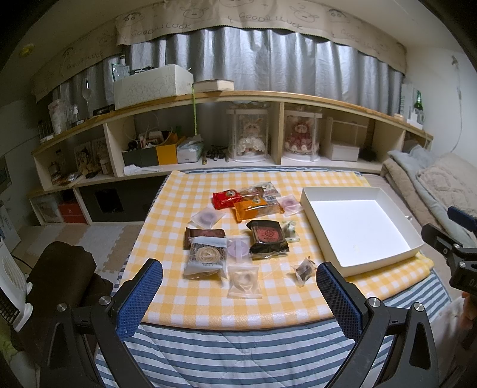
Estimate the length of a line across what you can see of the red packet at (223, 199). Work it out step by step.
Real size: about 8.2 cm
Opposite edges: (212, 201), (241, 196)
Apparent size = sqrt((241 - 212)^2 + (201 - 196)^2) = 29 px
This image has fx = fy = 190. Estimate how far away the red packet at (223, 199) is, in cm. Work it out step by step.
Distance from the camera = focal length * real size / apparent size = 190 * 8.2 / 29 = 53.7 cm
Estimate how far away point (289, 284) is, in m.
0.344
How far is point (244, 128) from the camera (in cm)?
73.1
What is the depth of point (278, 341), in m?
0.248
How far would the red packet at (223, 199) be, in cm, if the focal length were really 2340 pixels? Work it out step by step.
Distance from the camera = focal length * real size / apparent size = 2340 * 8.2 / 29 = 661.7 cm
